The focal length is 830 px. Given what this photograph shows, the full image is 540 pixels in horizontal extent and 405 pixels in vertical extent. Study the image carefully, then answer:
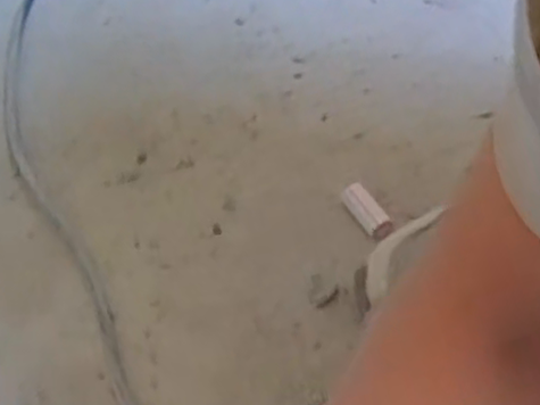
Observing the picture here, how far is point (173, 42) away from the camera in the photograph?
30.45 inches

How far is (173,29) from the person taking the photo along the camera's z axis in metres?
0.785

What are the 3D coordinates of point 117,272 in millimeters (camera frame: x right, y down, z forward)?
(-114, 52, 623)

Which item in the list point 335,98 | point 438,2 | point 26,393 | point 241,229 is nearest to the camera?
point 26,393

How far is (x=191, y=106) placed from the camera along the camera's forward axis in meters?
0.724

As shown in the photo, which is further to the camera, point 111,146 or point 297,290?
point 111,146

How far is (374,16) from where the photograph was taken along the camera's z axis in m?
0.802

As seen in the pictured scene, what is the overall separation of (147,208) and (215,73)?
0.165 metres

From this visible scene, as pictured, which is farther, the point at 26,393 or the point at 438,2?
the point at 438,2

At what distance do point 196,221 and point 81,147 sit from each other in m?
0.125

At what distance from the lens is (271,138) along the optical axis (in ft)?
2.307

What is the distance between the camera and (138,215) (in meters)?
0.657

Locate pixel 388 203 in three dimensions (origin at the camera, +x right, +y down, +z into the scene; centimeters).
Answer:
(9.4, 0.0, 66.0)

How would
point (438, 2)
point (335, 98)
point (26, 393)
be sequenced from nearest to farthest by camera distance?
point (26, 393), point (335, 98), point (438, 2)

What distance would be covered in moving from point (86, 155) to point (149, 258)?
11.8cm

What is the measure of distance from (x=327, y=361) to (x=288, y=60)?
1.026 feet

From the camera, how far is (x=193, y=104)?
725 mm

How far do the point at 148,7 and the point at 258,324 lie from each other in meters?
0.365

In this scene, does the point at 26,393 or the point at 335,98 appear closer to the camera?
the point at 26,393

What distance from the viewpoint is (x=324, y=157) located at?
0.692 metres

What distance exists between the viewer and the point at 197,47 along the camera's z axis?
77.1cm

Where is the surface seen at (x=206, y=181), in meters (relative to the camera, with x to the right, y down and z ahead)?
(-0.052, -0.017, 0.678)

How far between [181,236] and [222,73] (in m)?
0.187
